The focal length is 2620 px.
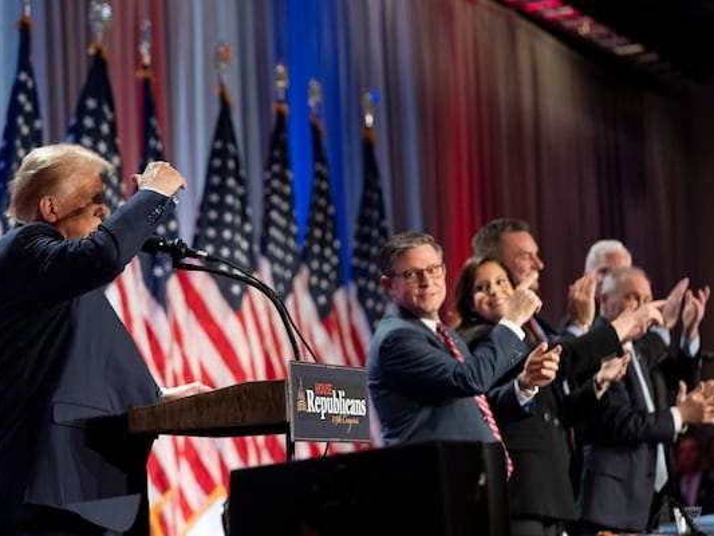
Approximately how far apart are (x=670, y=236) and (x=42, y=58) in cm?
1112

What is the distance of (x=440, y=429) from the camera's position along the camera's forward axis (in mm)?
6910

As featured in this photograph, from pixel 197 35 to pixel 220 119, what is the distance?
482 mm

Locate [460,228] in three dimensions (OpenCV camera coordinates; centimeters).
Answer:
(65, -25, 1657)

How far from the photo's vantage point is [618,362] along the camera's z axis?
28.1 ft

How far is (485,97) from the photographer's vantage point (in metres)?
17.5

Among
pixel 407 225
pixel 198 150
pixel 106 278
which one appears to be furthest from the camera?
pixel 407 225

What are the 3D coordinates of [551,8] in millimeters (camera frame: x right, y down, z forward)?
(1382, -1845, 18617)

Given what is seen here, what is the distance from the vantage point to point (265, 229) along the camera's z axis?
1341 centimetres

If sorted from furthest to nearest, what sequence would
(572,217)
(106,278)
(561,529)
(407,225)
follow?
(572,217) → (407,225) → (561,529) → (106,278)

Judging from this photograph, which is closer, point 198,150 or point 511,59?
point 198,150

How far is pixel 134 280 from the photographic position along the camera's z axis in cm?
1169

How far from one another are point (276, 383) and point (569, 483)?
320 cm

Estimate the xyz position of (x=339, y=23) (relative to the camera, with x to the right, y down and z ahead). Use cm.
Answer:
(-10, -140, 1497)

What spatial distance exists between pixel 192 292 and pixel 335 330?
1.95 meters

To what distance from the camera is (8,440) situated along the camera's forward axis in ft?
16.5

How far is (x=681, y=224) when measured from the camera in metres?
22.1

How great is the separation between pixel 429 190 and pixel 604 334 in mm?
8101

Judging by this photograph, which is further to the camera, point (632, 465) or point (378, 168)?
point (378, 168)

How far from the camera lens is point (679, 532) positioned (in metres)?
7.34

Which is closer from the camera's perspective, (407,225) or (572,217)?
(407,225)

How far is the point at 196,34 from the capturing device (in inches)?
518

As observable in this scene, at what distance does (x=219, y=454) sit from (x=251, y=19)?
8.47 feet
